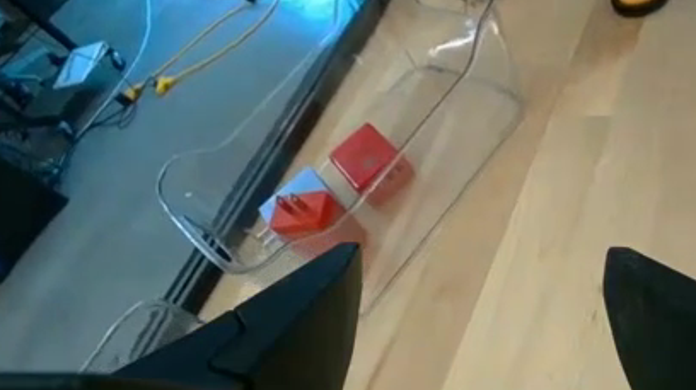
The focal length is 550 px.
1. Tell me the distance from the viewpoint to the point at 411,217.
Roughly 16.7 in.
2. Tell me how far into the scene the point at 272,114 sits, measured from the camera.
Roughly 22.5 in.
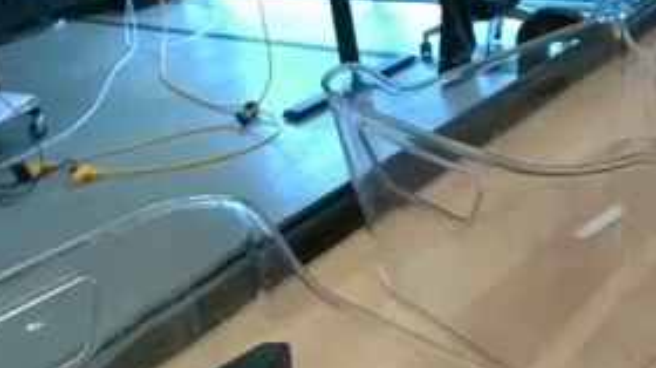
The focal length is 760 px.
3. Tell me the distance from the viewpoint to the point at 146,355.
Roughly 13.8 in.
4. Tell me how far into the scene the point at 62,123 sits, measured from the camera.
Roughly 135.1 in.
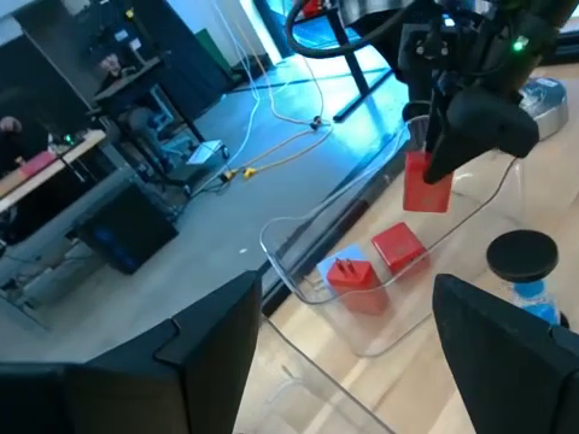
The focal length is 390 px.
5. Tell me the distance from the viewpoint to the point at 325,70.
Roughly 159.8 in.
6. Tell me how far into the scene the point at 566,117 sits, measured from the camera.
Roughly 19.3 in.
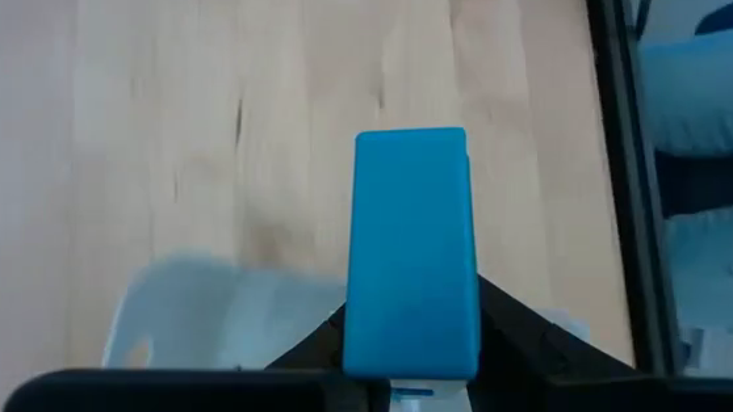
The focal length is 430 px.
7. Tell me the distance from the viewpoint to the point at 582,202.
Roughly 10.3 in.
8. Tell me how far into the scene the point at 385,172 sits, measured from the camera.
Roughly 2.8 in.
